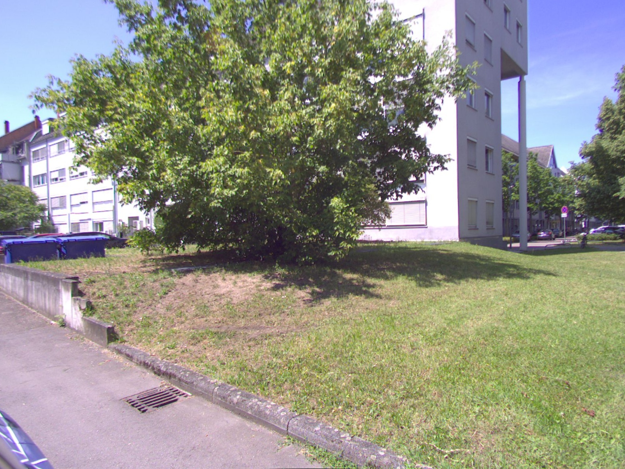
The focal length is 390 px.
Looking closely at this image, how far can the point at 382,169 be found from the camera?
8.74 meters

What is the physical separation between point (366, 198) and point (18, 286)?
8028 millimetres

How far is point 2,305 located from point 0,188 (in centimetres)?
4628

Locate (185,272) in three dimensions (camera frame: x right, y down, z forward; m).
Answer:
(-2.37, 0.68, 7.32)

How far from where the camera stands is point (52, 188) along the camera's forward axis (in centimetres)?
4661

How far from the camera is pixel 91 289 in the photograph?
6.41 metres

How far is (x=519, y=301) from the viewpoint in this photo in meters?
5.95

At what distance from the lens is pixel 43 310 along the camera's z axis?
24.3ft

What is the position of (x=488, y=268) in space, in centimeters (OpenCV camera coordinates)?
(381, 72, 840)

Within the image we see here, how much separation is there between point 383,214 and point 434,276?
1064cm

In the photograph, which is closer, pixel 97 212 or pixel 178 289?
pixel 178 289

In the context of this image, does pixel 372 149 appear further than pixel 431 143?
Yes

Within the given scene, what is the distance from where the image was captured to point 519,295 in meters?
6.27

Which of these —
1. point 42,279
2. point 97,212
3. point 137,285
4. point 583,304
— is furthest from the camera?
point 97,212

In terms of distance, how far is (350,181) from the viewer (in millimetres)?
9083

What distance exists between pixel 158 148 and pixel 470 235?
16.2m

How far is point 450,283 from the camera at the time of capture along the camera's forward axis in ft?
22.7

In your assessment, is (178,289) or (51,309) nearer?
(178,289)

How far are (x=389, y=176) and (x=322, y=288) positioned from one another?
11.0ft

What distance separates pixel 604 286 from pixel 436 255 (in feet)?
12.4

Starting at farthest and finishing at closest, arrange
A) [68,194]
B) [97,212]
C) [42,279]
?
[68,194], [97,212], [42,279]

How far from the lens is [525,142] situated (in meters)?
27.8

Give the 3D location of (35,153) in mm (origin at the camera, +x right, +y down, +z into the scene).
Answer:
(-35023, -9996, 49630)
